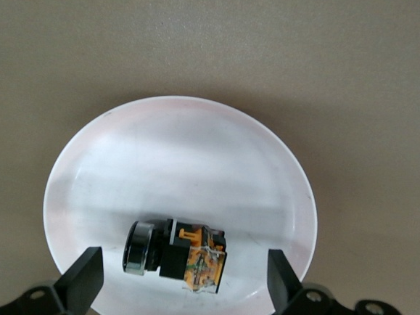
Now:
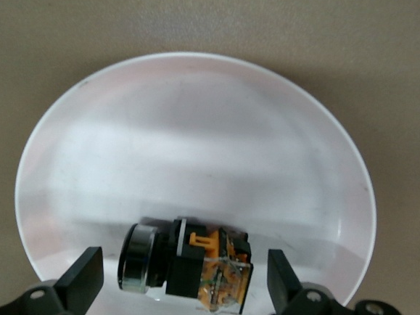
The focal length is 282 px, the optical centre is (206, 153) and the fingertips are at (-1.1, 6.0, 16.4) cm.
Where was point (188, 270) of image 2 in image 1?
[178, 256]
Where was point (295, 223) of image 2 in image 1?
[260, 223]
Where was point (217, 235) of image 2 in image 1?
[201, 231]
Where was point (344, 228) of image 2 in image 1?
[296, 228]
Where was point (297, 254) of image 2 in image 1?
[261, 247]
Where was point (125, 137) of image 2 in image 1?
[132, 153]
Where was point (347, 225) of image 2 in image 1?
[298, 226]
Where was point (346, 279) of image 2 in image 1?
[297, 267]
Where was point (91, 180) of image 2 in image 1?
[103, 186]
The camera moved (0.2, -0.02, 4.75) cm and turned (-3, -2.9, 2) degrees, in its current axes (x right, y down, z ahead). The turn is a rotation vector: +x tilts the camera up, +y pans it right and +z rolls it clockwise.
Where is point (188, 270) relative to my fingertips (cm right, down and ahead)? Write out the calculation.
In image 1: (178, 256)
Lens distortion: small
With the camera's turn undone = (178, 256) rotated by (3, 2.9, -2) degrees = (196, 240)
Shift in y = 240 − 270 = -30 px
Pixels from centre = 240 − 153 = 87 px
Depth = (focal length × move down − pixels from centre × move ahead) / shift = (282 × (-0.02) − 87 × 4.75) / (-30) = (-5.64 − 413.25) / (-30) = -418.89 / (-30) = 14.0 cm
Right of the camera = (x − centre x) × depth / focal length = (188 − 206) × 14.0 / 282 = -0.9 cm
Down from the camera = (y − centre y) × depth / focal length = (270 − 153) × 14.0 / 282 = 5.8 cm
Offset = (right, down, depth) − fingertips = (-0.9, 5.8, 14.0) − (-1.1, 6.0, 16.4) = (0.2, -0.2, -2.4) cm
Between the fingers? yes
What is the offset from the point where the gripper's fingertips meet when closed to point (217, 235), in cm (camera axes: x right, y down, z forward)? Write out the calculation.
In image 1: (201, 231)
Lens distortion: small
With the camera's turn undone = (201, 231) rotated by (3, 2.9, -2) degrees = (218, 215)
Shift in y = 215 − 235 = -20 px
Pixels from centre = 215 − 153 = 62 px
Depth = (focal length × move down − pixels from centre × move ahead) / shift = (282 × (-0.02) − 62 × 4.75) / (-20) = (-5.64 − 294.5) / (-20) = -300.14 / (-20) = 15.0 cm
Right of the camera = (x − centre x) × depth / focal length = (217 − 206) × 15.0 / 282 = 0.6 cm
Down from the camera = (y − centre y) × depth / focal length = (235 − 153) × 15.0 / 282 = 4.4 cm
Offset = (right, down, depth) − fingertips = (0.6, 4.4, 15.0) − (-1.1, 6.0, 16.4) = (1.7, -1.6, -1.4) cm
Between the fingers? maybe
